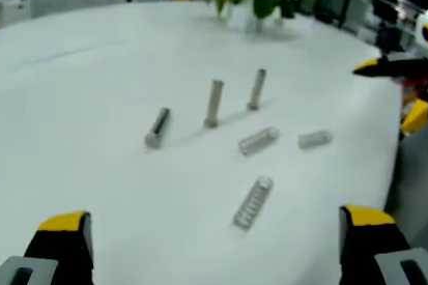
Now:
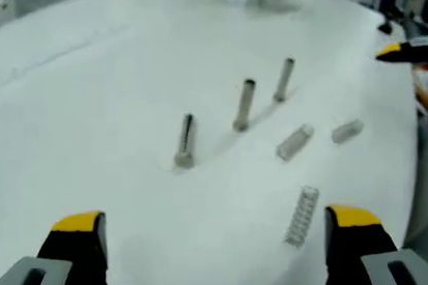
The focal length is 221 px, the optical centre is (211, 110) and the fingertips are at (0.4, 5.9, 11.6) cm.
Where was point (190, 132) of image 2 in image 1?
[164, 125]
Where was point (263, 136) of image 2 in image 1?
[230, 134]
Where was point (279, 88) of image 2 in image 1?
[253, 97]
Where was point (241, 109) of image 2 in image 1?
[211, 107]
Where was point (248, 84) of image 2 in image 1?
[216, 84]
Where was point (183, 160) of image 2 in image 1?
[153, 141]
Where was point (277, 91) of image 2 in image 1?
[251, 99]
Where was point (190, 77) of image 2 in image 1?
[176, 83]
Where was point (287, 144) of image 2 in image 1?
[250, 141]
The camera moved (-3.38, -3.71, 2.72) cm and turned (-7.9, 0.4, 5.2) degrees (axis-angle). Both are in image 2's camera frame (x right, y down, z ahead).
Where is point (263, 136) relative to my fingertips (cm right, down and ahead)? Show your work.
In image 1: (230, 134)
Lens distortion: small
Corrected for the turn = (230, 134) rotated by (7.9, -0.4, -5.2) degrees = (229, 102)
Disparity in x = 229 - 263 = -34 px
Pixels from centre = 229 - 211 = 18 px
Depth = (focal length * move right - pixels from centre * move ahead) / disparity = (221 * (-3.38) - 18 * 2.72) / (-34) = (-746.98 - 48.96) / (-34) = -795.94 / (-34) = 23.4 cm
Right of the camera ≈ 5.7 cm
Down from the camera ≈ 2.8 cm
Offset = (right, down, depth) - fingertips = (5.7, 2.8, 23.4) - (0.4, 5.9, 11.6) = (5.3, -3.1, 11.8) cm
Between the fingers? no
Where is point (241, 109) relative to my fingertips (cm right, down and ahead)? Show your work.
In image 1: (211, 107)
Lens distortion: small
Corrected for the turn = (211, 107) rotated by (7.9, -0.4, -5.2) degrees = (208, 76)
Disparity in x = 208 - 241 = -33 px
Pixels from centre = 208 - 211 = -3 px
Depth = (focal length * move right - pixels from centre * move ahead) / disparity = (221 * (-3.38) - (-3) * 2.72) / (-33) = (-746.98 - (-8.16)) / (-33) = -738.82 / (-33) = 22.4 cm
Right of the camera = (x - centre x) * depth / focal length = (241 - 211) * 22.4 / 221 = 3.0 cm
Down from the camera = (y - centre y) * depth / focal length = (109 - 110) * 22.4 / 221 = -0.1 cm
Offset = (right, down, depth) - fingertips = (3.0, -0.1, 22.4) - (0.4, 5.9, 11.6) = (2.6, -6.0, 10.8) cm
Between the fingers? no
